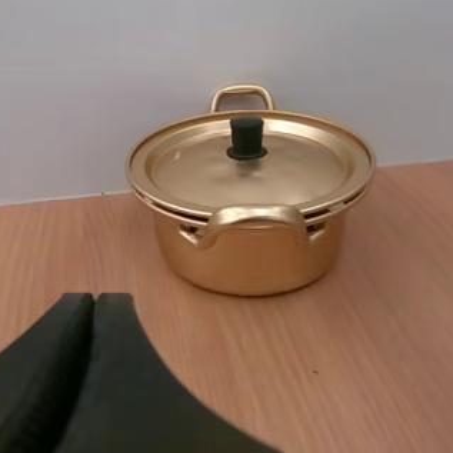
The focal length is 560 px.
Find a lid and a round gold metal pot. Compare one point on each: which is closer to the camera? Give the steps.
Lid: at (215, 160), depth ≈ 38.2 cm
Round gold metal pot: at (250, 222), depth ≈ 31.1 cm
Compare the depths: 31.1 < 38.2
Closer: round gold metal pot
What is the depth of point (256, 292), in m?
0.359
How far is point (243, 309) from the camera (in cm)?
35.7
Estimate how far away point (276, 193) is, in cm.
33.7
